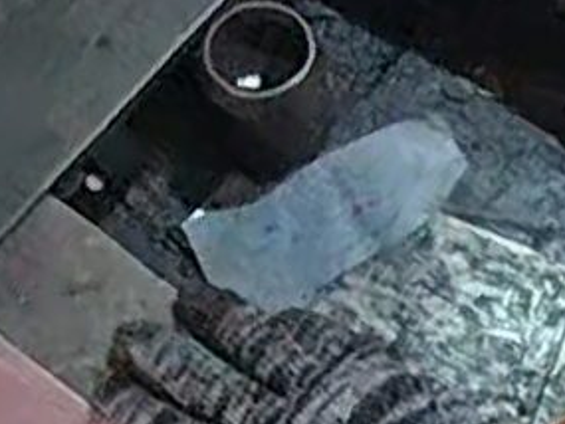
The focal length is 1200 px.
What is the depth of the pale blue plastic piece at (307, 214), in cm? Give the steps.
Edges: (204, 277), (467, 159)
Actual size ≈ 15.1 cm
Apparent size = √((467 − 204)² + (277 − 159)²) = 288 px
Distance = focal length × actual size / apparent size = 1200 × 15.1 / 288 = 62.9 cm
